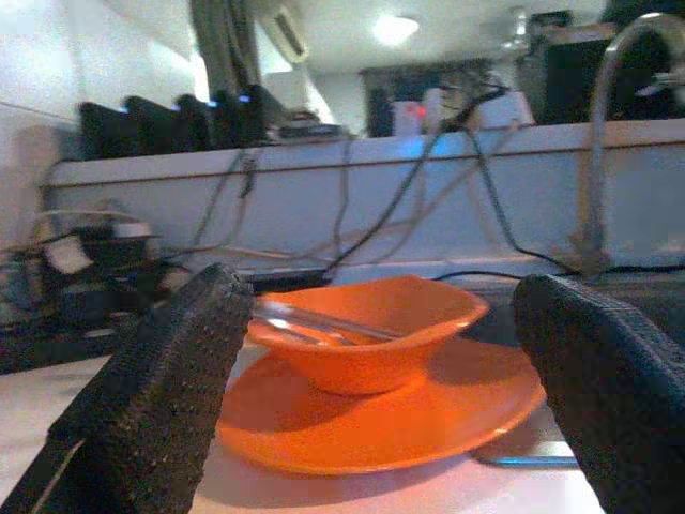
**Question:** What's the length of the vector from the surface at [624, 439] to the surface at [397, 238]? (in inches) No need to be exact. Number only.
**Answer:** 26

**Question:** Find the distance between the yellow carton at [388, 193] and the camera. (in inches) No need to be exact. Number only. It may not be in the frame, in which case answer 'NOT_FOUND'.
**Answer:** NOT_FOUND

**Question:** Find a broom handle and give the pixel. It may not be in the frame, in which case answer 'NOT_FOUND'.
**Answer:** NOT_FOUND

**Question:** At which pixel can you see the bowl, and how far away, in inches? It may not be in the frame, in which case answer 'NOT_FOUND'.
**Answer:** [364, 333], 15 inches

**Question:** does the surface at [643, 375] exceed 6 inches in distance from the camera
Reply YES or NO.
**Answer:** NO

